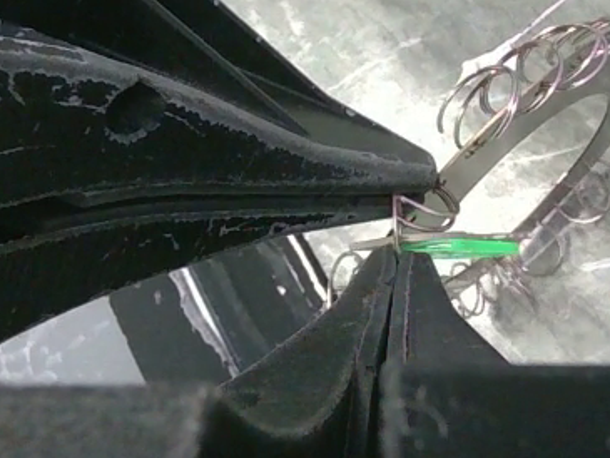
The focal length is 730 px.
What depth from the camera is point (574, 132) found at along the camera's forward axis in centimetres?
28.4

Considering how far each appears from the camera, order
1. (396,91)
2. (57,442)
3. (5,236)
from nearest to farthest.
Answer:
(57,442) < (5,236) < (396,91)

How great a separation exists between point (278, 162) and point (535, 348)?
0.206 meters

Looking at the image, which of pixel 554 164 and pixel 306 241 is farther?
pixel 306 241

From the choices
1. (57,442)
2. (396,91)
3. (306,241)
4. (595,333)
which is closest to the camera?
(57,442)

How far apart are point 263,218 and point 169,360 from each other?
11.05 inches

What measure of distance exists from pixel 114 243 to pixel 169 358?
11.53 inches

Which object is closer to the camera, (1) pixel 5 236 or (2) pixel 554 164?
(1) pixel 5 236

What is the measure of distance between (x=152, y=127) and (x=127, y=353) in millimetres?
328

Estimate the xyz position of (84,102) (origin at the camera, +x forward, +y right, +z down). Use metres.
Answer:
(0.091, -0.026, -0.015)

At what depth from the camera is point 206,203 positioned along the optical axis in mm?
121

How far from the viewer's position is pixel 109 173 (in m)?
0.102

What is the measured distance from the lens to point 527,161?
0.295 m

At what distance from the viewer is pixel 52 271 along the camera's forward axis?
0.106 meters

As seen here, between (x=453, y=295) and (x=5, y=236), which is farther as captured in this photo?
(x=453, y=295)

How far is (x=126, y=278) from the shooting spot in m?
0.120

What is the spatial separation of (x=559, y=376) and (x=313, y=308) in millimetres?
323

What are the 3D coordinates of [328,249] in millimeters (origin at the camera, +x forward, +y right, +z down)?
(350, 12, 10)

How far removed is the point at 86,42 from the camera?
13.3 cm

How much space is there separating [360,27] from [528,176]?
0.111 meters

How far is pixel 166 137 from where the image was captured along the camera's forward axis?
0.105 metres

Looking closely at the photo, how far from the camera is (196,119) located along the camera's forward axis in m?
0.107

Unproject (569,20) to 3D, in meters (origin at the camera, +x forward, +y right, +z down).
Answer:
(0.285, 0.110, -0.087)
